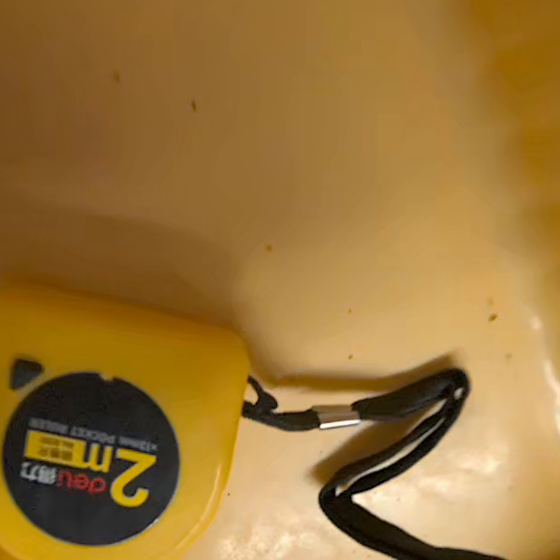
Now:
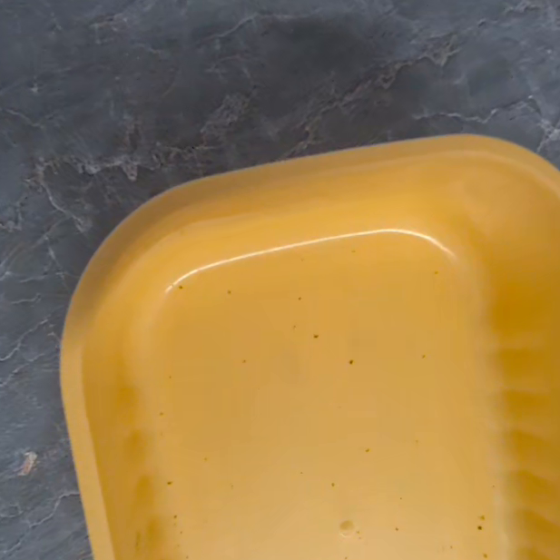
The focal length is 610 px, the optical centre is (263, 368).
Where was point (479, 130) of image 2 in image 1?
out of view
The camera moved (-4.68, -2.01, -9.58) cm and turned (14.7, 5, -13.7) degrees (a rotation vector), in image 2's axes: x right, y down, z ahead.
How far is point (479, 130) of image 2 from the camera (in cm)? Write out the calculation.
Same point in image 1: out of view, so can't triangulate
Depth: about 23.9 cm
